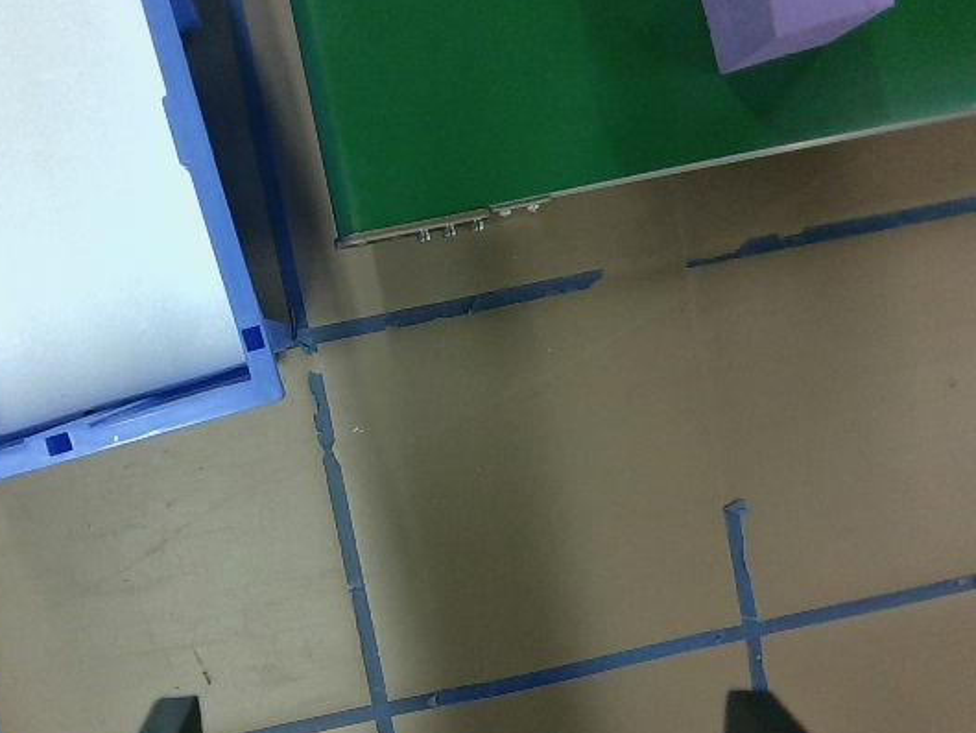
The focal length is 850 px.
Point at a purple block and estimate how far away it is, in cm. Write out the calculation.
Location: (768, 10)
Edge pixels: (707, 17), (871, 17)
Span in the image = 871 - 707 = 164 px
Physical span ≈ 7.5 cm
Depth = focal length × physical span / span in the image = 850 × 7.5 / 164 = 38.9 cm
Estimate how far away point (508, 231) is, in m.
0.514
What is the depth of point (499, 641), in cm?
53.7
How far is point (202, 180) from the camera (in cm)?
37.0
